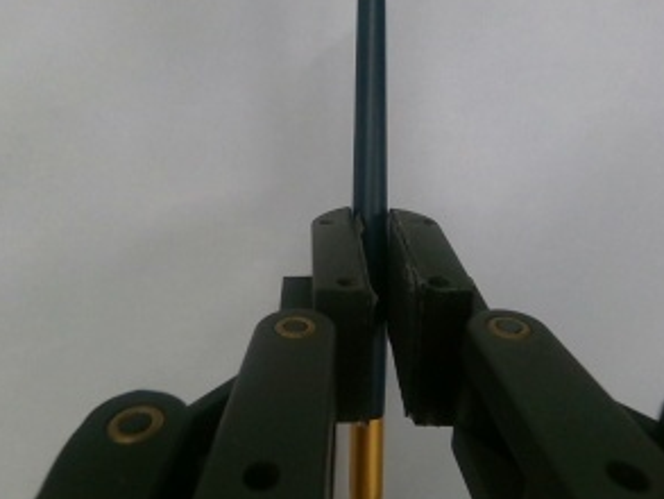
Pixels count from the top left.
Estimate depth: the dark blue shaft @ (x=370, y=100). -> About 0.100 meters
Please tell me the depth of the surface at (x=452, y=30) as seen from the camera. -> About 0.134 meters
What's the distance from my viewpoint to the surface at (x=479, y=173)? -> About 0.134 meters
The dark blue shaft @ (x=370, y=100) from the surface at (x=452, y=30), distance? -> About 0.051 meters
From the camera, how far is the surface at (x=69, y=361)? -> About 0.122 meters
